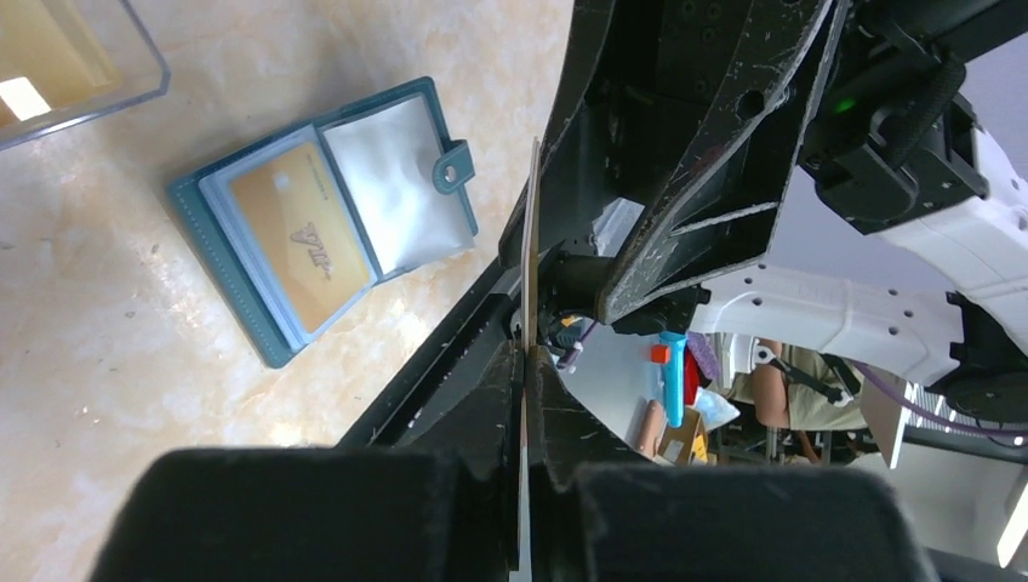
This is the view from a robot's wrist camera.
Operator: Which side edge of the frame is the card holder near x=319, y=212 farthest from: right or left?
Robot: right
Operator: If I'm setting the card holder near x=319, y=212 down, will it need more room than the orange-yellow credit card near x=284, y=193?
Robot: yes
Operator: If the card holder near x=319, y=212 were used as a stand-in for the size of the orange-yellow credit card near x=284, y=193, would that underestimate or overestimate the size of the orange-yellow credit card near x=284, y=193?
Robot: overestimate
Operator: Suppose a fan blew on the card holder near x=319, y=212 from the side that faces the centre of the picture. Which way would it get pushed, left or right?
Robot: left
